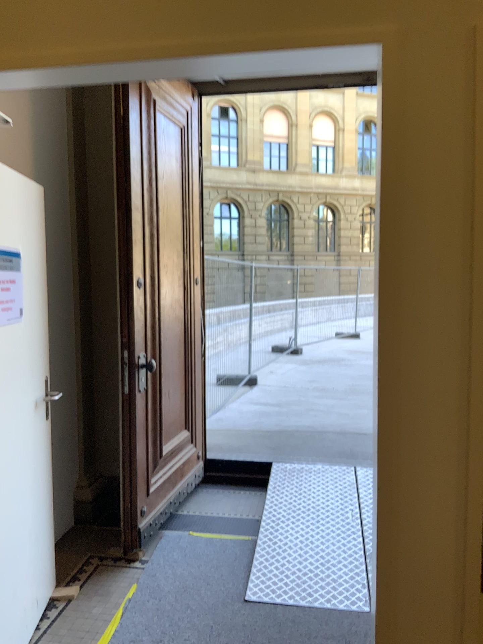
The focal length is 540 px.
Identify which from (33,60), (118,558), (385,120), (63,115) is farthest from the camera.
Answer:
(63,115)

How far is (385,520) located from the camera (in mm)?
1071

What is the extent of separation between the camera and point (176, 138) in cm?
343

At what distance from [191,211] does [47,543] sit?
209cm

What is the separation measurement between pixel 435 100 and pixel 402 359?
1.61ft

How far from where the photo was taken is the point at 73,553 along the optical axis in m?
3.03

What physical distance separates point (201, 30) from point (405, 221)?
54 centimetres

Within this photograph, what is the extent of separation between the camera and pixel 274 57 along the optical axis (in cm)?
107

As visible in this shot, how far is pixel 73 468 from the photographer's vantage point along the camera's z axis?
3447mm

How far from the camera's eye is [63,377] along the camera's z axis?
3.29 m

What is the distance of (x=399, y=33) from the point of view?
1007 millimetres

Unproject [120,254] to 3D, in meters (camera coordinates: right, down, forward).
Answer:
(-0.64, -0.32, 2.89)

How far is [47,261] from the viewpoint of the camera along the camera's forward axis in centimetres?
311

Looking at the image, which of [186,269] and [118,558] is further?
[186,269]

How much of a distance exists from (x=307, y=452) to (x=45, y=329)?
2309mm

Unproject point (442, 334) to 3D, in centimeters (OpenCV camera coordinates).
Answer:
(39, 4, 103)

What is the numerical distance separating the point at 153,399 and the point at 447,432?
2.39 metres

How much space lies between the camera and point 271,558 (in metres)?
2.90

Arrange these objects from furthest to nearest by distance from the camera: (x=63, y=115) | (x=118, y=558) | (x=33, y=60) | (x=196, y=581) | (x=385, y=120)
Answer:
(x=63, y=115) → (x=118, y=558) → (x=196, y=581) → (x=33, y=60) → (x=385, y=120)

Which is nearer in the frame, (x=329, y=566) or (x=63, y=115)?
(x=329, y=566)

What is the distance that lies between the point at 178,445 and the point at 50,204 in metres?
1.69

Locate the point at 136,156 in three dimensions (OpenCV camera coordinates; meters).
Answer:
(-0.55, -0.84, 2.87)
